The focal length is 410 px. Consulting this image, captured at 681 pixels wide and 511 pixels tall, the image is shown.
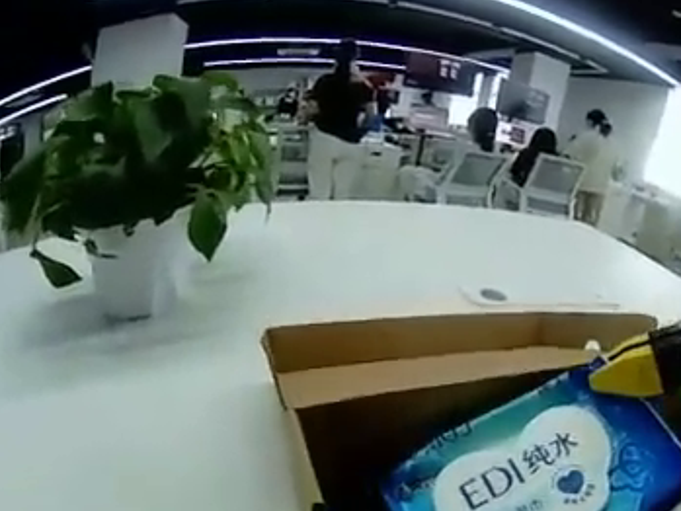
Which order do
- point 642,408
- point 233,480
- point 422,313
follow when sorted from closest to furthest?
point 642,408, point 233,480, point 422,313

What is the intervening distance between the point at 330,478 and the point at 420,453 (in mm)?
56

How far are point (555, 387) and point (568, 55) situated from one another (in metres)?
6.21

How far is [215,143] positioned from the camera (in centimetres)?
46.4

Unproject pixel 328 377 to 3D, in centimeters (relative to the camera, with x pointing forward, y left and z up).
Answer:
(32.4, 1.1, -9.7)

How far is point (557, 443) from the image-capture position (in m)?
0.19

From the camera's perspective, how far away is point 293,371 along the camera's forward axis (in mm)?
347

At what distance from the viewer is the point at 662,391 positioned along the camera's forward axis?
165 mm

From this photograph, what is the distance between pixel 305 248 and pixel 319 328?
360 millimetres

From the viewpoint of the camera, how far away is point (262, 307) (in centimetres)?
50.4

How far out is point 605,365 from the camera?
200 mm

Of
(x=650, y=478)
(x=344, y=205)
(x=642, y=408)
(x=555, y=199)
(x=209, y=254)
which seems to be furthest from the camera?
(x=555, y=199)

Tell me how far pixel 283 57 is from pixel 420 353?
21.653ft

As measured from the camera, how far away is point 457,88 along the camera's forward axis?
10.138 feet

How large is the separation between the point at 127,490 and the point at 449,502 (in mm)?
232

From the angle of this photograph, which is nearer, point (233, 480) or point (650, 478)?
point (650, 478)

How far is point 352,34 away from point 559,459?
6.58 meters

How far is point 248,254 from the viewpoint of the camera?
0.68 meters

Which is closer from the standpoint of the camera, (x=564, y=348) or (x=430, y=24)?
(x=564, y=348)

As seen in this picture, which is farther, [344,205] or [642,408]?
[344,205]

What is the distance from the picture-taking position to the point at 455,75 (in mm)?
3056

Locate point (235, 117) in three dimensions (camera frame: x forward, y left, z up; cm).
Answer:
(50.7, 14.3, 18.4)

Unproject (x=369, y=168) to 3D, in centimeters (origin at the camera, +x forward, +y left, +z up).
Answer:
(297.2, -18.4, 63.6)
